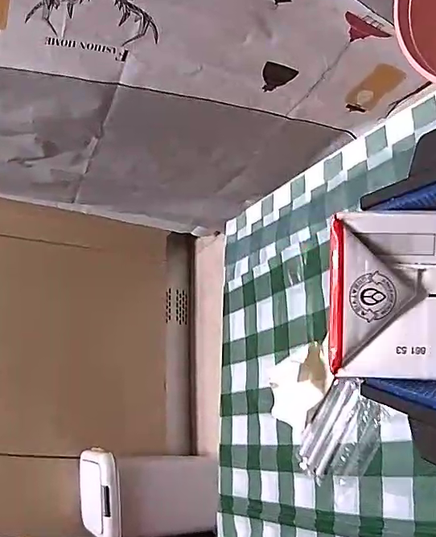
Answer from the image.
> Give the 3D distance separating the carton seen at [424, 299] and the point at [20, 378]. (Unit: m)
about 1.165 m
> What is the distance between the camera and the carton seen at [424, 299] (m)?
about 0.099 m
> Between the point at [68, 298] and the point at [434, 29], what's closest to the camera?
the point at [434, 29]
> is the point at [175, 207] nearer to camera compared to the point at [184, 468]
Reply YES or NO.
NO
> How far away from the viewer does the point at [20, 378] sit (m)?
about 1.109 m
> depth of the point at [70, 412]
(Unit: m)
about 1.143 m
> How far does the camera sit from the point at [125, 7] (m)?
about 0.586 m
